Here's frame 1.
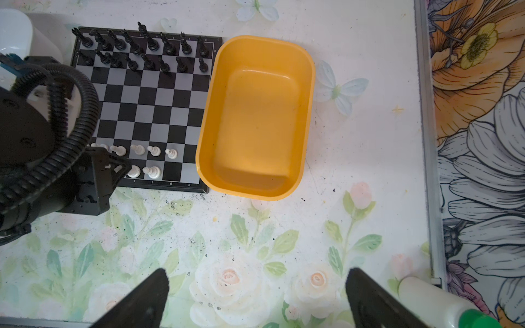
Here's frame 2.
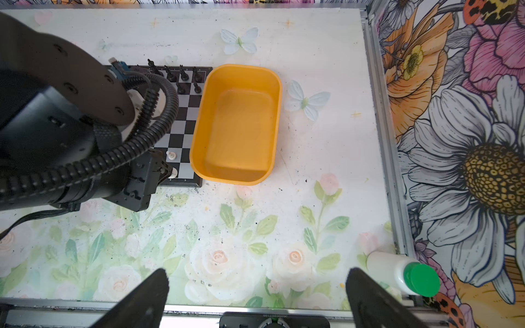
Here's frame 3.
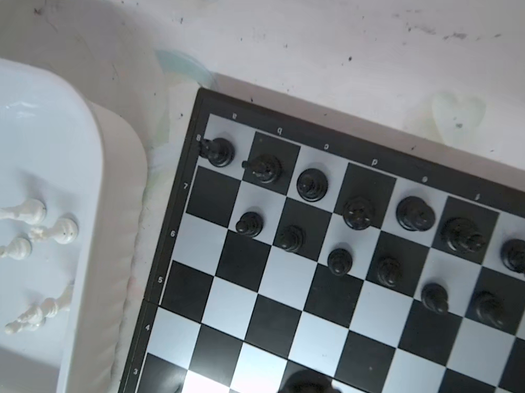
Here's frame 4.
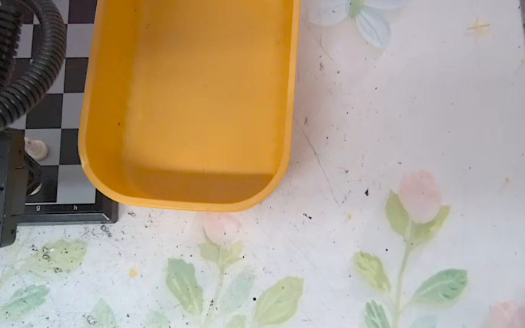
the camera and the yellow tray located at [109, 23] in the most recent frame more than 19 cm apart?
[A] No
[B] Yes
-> [B] Yes
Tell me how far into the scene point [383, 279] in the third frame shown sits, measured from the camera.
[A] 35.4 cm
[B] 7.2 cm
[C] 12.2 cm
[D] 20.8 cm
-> [D] 20.8 cm
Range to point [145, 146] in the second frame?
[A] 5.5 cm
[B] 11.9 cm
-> [B] 11.9 cm
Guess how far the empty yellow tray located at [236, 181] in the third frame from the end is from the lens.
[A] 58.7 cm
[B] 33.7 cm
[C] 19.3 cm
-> [B] 33.7 cm
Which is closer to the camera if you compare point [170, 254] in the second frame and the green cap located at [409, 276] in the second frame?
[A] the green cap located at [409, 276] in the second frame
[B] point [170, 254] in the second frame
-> [A] the green cap located at [409, 276] in the second frame
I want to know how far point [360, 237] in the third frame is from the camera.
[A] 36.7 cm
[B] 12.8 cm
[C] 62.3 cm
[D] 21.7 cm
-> [D] 21.7 cm
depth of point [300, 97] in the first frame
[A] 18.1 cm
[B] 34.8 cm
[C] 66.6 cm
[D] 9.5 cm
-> [B] 34.8 cm
